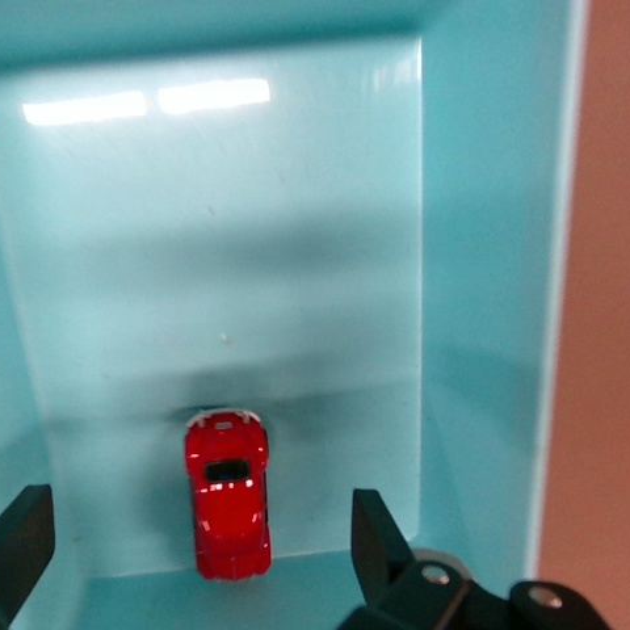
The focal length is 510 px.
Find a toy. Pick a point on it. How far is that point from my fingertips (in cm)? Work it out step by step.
Where the fingertips would meet: pixel (207, 502), depth ≈ 16.4 cm
Toy: pixel (227, 446), depth ≈ 26.0 cm
Ahead = object depth - fingertip depth = 26.0 - 16.4 = 9.6 cm
Right of the fingertips ≈ 0.4 cm
Down from the fingertips ≈ 0.7 cm
Straight-line distance = sqrt(ahead^2 + right^2 + down^2) = sqrt(9.6^2 + 0.4^2 + 0.7^2) = 9.6 cm
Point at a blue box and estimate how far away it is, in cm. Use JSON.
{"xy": [116, 219], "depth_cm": 25.9}
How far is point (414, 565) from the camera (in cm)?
10.9
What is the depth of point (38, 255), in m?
0.26
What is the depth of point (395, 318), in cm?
28.2
